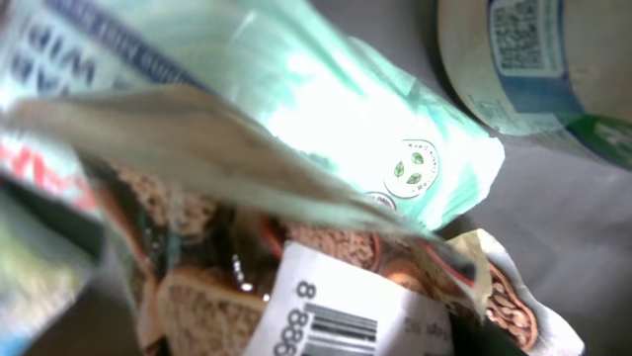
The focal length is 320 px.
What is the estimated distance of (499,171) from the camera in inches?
3.79

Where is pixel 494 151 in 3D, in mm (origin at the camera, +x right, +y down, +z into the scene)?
(52, -8, 94)

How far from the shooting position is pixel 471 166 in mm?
94

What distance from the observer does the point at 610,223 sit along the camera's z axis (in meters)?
0.10

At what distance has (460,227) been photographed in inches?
3.98

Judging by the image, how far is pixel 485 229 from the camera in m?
0.10

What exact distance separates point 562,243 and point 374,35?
90mm

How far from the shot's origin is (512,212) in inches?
3.93

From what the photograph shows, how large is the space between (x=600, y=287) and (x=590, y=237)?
1.8cm

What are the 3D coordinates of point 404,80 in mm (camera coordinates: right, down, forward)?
(24, -28, 90)

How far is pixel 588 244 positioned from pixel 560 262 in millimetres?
10

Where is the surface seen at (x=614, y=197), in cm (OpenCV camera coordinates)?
(9.3, 0.6, 10.0)

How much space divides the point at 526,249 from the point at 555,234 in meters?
0.01

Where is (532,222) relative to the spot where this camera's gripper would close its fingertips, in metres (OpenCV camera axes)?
(0.069, -0.020, 0.006)

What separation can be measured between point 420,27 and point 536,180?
58mm

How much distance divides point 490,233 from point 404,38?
0.214 feet

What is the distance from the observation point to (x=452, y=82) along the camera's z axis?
0.296 feet

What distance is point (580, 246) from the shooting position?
0.10 m

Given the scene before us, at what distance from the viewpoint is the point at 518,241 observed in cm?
10.3
